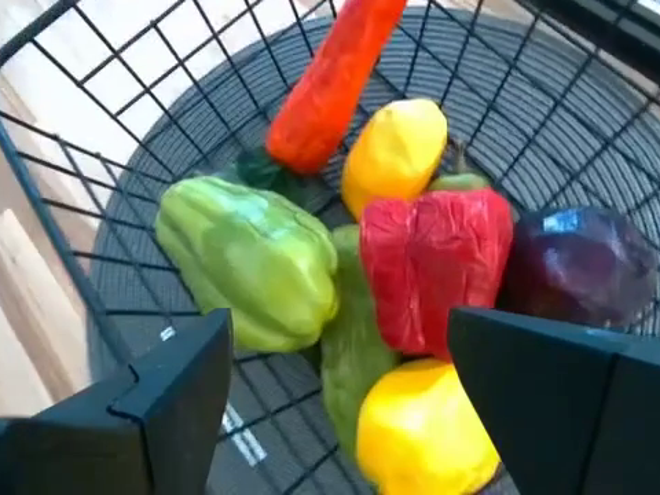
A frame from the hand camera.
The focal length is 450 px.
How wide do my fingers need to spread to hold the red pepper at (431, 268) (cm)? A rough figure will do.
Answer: about 5 centimeters
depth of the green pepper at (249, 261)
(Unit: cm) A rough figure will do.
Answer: about 19 centimeters
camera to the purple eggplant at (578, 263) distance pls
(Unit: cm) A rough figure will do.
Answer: about 19 centimeters
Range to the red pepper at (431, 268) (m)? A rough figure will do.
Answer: about 0.18 meters
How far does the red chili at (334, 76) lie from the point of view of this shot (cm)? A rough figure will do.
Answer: about 24 centimeters
